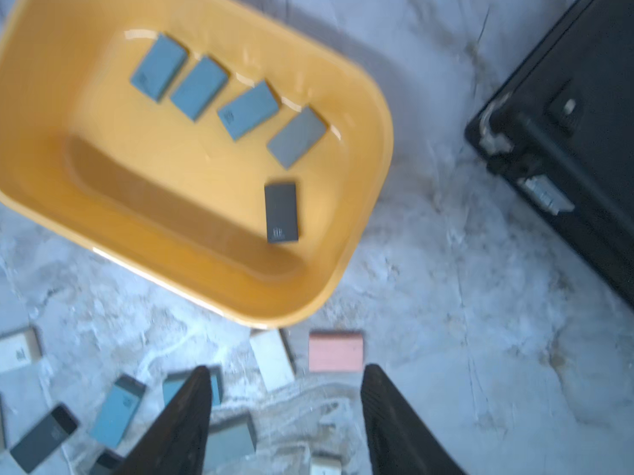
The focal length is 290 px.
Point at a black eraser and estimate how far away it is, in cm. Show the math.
Position in the image: (281, 212)
Edges: (266, 213), (297, 212)
Size in the image = √((297 - 266)² + (213 - 212)²) = 31 px
Physical size ≈ 2.5 cm
Distance from the camera = focal length · physical size / size in the image = 290 · 2.5 / 31 = 23.4 cm
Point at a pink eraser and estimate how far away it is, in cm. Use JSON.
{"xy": [336, 350], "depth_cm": 23.4}
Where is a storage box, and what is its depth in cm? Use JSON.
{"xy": [172, 286], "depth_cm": 17.4}
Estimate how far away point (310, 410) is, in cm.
24.4
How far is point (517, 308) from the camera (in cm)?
24.5
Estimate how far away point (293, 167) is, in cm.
23.7
